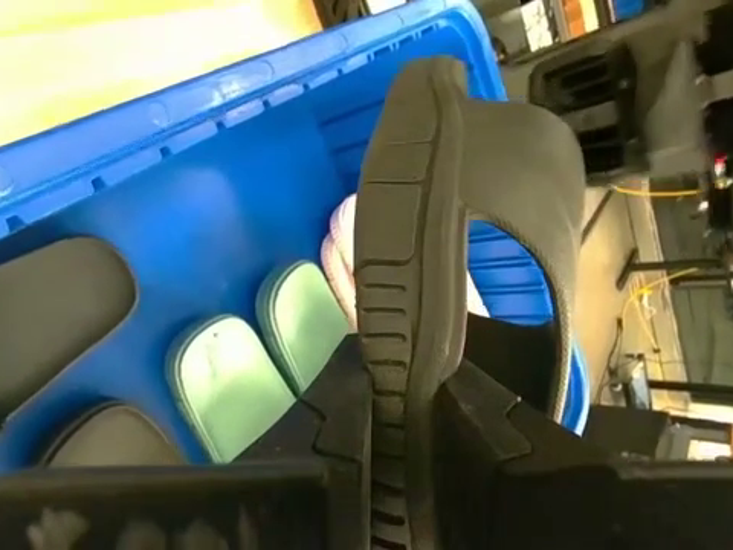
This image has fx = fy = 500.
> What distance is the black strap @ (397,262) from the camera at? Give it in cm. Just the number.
9.2
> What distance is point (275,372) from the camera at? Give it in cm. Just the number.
41.9
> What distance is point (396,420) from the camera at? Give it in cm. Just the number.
8.6
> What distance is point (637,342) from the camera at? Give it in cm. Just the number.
432.1
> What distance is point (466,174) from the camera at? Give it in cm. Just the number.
9.9
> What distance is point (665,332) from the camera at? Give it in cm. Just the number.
459.0
